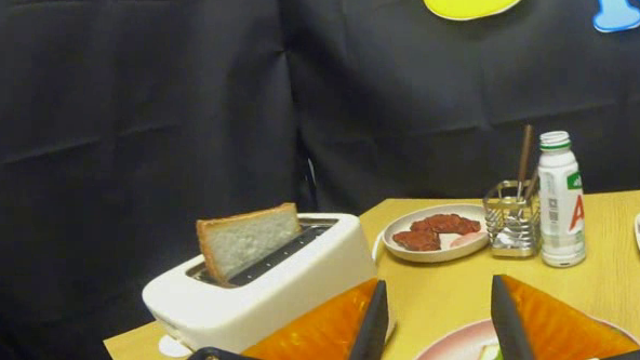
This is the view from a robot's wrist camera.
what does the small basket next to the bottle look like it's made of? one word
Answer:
metal
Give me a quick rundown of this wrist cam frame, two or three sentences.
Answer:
A wooden table holds a white toaster with a slice of bread sticking out, a plate of reddish-brown food, a wire basket with utensils and a white bottle with a green-banded top. Two orange and black gripper fingers reach in from the bottom, partly over another plate. Black fabric hangs behind the table, with bits of a yellow and a blue shape at the top.
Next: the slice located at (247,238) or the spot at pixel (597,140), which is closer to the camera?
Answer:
The slice located at (247,238).
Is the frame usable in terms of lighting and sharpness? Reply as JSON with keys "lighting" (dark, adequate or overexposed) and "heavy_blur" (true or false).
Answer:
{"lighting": "adequate", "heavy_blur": false}
